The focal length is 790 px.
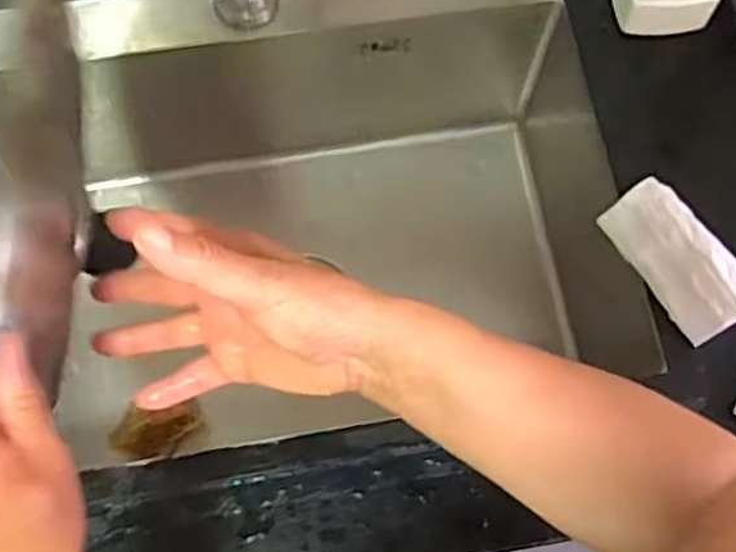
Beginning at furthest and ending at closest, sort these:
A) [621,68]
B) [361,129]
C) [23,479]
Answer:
[361,129], [621,68], [23,479]

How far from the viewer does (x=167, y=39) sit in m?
0.712

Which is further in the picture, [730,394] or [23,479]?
[730,394]

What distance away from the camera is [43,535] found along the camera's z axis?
0.313 m

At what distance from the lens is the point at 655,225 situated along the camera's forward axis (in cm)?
60.2

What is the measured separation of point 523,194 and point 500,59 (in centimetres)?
15.5

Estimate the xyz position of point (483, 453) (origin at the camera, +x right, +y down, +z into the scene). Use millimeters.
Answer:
(54, 83, 360)

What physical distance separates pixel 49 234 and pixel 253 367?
0.356 feet

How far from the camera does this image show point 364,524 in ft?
1.840

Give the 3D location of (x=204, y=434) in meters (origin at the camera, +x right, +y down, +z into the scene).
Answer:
(-0.157, 0.155, 0.757)

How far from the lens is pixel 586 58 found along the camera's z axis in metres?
0.698

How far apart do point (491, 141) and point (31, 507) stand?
0.637 metres

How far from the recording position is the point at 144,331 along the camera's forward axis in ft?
1.310

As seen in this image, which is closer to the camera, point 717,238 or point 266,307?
point 266,307

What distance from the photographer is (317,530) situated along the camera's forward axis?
556 mm

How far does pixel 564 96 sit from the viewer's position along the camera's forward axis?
73.8cm

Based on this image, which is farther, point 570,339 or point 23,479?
point 570,339

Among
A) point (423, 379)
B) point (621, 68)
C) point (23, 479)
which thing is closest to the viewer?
point (23, 479)

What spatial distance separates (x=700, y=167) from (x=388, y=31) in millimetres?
395

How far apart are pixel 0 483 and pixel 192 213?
0.535 metres

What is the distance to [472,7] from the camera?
864mm

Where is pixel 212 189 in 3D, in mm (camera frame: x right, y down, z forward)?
(-154, -83, 812)

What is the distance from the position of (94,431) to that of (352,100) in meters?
0.471
